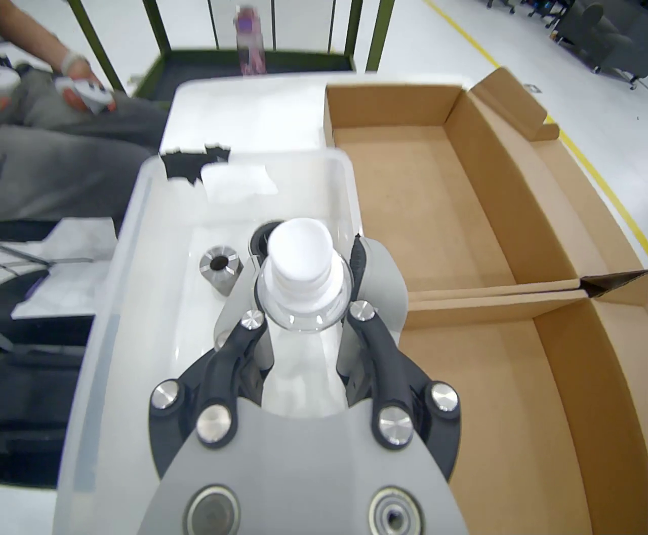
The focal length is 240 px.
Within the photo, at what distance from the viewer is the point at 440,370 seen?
0.781ft

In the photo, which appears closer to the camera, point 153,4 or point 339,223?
point 339,223

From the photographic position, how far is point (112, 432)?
0.524 ft

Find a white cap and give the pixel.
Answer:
(298,252)

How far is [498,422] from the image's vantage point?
21.7 cm

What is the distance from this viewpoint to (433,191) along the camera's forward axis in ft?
1.112

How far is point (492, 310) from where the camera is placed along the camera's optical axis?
8.41 inches

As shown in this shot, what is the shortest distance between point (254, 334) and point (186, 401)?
0.027m

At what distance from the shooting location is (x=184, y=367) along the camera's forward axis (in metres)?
0.238

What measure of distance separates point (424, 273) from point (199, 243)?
27.7cm

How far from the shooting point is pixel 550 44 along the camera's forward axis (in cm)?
224.9

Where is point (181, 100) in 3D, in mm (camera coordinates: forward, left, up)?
(431, 247, 291)

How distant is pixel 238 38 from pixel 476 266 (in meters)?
0.799

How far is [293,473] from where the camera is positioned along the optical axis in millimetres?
50

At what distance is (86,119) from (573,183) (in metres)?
0.965

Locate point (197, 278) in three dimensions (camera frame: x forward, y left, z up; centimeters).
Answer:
(27.9, 13.7, -2.4)

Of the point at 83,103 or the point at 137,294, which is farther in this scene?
the point at 83,103

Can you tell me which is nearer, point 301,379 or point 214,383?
point 214,383
